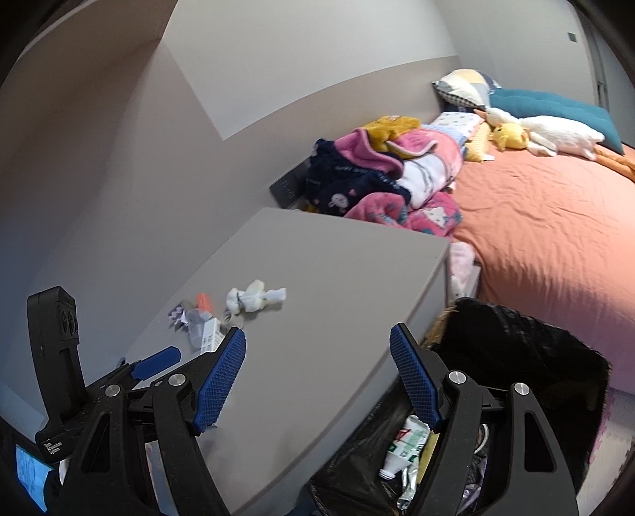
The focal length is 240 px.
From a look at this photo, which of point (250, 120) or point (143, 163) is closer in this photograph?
point (143, 163)

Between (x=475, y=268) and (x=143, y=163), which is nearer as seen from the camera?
(x=143, y=163)

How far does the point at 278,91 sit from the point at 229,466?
0.815m

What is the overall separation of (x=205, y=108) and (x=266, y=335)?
20.93 inches

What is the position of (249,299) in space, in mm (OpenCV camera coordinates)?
(-104, 49, 357)

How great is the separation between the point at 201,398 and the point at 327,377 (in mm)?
200

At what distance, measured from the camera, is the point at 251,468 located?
19.3 centimetres

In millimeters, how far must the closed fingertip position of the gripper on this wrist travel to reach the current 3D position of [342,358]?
145

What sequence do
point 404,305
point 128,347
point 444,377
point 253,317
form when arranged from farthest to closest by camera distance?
1. point 128,347
2. point 253,317
3. point 404,305
4. point 444,377

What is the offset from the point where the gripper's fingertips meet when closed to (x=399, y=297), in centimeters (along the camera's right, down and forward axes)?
(9.6, 0.0, 15.1)

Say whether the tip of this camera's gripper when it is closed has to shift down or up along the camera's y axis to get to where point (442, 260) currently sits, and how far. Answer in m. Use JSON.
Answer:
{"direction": "up", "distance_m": 0.045}

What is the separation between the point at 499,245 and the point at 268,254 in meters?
0.630

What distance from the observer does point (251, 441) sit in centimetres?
21.9

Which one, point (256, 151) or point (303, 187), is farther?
point (303, 187)

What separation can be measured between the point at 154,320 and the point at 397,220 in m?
0.625

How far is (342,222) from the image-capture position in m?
0.437

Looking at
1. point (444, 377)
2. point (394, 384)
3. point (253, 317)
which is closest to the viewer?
point (444, 377)

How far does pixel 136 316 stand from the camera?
18.54 inches

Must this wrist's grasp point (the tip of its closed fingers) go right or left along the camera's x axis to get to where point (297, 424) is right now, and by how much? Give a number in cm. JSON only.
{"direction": "left", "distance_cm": 2.3}

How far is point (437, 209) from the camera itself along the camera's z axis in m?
0.615

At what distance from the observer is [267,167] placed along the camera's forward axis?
619 millimetres

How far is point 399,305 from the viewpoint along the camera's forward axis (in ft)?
0.897

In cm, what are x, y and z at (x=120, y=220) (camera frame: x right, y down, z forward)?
(-43.4, -10.3, 39.8)

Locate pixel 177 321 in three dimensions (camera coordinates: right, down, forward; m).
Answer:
(-0.279, 0.108, 0.418)

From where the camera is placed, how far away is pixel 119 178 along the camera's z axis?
1.209ft

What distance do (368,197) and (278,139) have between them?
1.059ft

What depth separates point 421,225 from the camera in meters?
0.587
